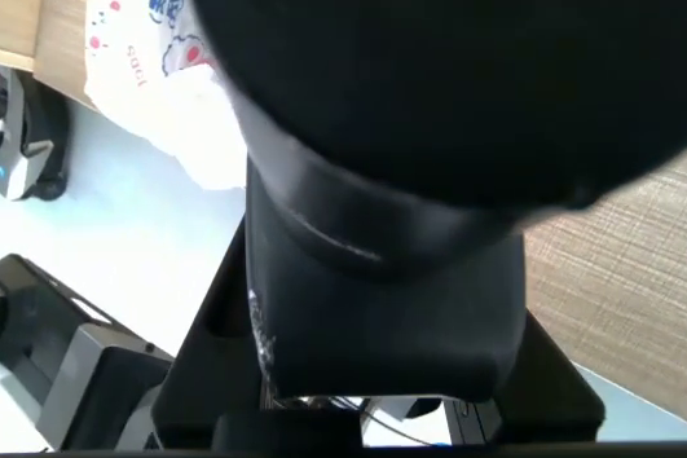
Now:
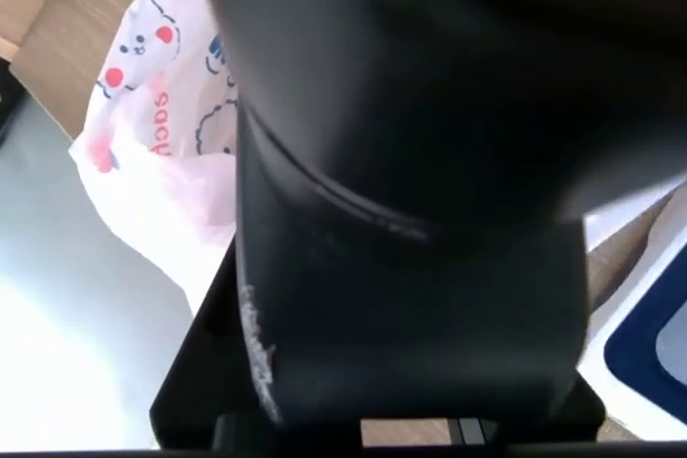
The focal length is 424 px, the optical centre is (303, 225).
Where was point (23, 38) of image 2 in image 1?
[34, 50]
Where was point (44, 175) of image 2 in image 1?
[90, 175]
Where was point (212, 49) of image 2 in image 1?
[152, 6]
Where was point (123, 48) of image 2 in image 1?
[93, 23]
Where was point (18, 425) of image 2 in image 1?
hidden
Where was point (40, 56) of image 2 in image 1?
[50, 58]
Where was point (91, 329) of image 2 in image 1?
[169, 285]
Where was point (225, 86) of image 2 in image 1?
[169, 29]
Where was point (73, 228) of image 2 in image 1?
[127, 211]
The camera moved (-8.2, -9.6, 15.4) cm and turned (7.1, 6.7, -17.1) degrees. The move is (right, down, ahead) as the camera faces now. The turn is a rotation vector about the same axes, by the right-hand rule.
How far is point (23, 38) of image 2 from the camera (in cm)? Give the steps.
Same point in image 1: (34, 50)
Lens distortion: small
With the camera's turn undone = (34, 50) rotated by (-7.1, -6.7, 17.1) degrees = (36, 19)
Disparity in y = 19 - 38 = -19 px
Pixels from centre = 19 - 225 = -206 px
Depth = (focal length * move down - pixels from centre * move ahead) / disparity = (424 * (-9.6) - (-206) * 15.4) / (-19) = (-4070.4 - (-3172.4)) / (-19) = -898 / (-19) = 47.3 cm
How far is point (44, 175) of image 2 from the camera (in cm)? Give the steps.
Same point in image 1: (90, 175)
Lens distortion: small
With the camera's turn undone = (90, 175) rotated by (-7.1, -6.7, 17.1) degrees = (47, 155)
Disparity in y = 155 - 175 = -20 px
Pixels from centre = 155 - 225 = -70 px
Depth = (focal length * move down - pixels from centre * move ahead) / disparity = (424 * (-9.6) - (-70) * 15.4) / (-20) = (-4070.4 - (-1078)) / (-20) = -2992.4 / (-20) = 149.6 cm
